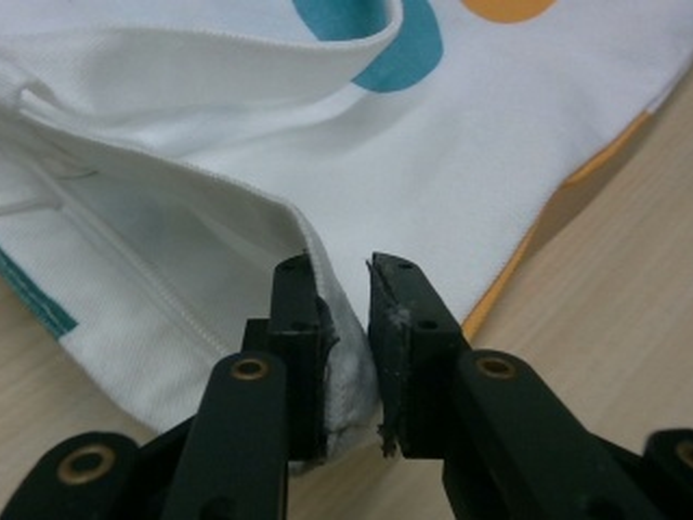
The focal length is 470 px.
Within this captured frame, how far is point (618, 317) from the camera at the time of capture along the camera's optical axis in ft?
0.535

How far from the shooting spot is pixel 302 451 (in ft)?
0.258

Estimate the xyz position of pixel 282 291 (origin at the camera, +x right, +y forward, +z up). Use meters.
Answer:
(-0.012, 0.089, -0.006)

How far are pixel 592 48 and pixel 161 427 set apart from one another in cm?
24.0

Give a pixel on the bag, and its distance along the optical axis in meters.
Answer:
(204, 131), 0.165 meters

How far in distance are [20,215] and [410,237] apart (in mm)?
121

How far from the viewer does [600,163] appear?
19.3 cm

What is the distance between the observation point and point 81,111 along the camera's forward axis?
15.2 centimetres

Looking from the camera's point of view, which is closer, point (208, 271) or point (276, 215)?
point (276, 215)

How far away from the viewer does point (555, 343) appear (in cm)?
15.4

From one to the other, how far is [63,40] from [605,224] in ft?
0.656

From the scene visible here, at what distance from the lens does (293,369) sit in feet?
0.253

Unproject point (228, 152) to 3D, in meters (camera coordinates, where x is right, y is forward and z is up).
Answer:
(-0.042, 0.163, 0.038)

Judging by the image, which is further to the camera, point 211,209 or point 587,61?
point 587,61

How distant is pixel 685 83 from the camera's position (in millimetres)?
238

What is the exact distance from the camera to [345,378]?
0.086m

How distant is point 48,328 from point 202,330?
3.7 cm

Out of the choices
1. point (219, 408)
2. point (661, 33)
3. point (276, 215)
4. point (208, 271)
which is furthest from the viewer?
point (661, 33)
